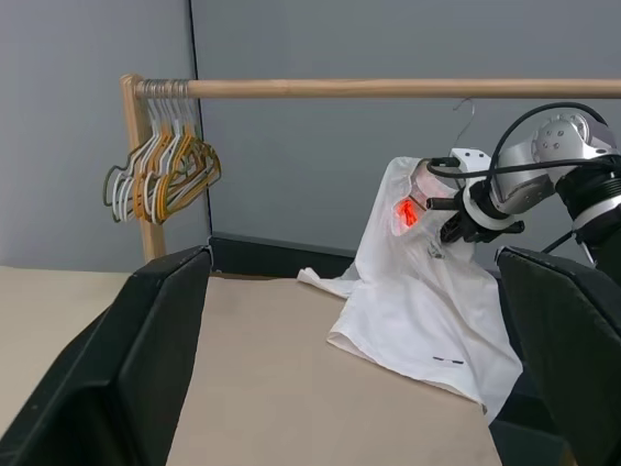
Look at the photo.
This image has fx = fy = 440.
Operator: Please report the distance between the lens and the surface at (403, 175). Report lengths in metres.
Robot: 0.626 metres
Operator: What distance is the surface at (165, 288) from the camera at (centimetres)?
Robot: 7.5 centimetres
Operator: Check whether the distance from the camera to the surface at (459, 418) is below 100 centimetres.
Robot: yes
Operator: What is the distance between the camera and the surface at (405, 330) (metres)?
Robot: 0.573 metres
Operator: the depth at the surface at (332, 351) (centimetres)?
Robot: 53.4 centimetres
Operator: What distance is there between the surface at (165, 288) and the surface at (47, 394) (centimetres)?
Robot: 2.3 centimetres
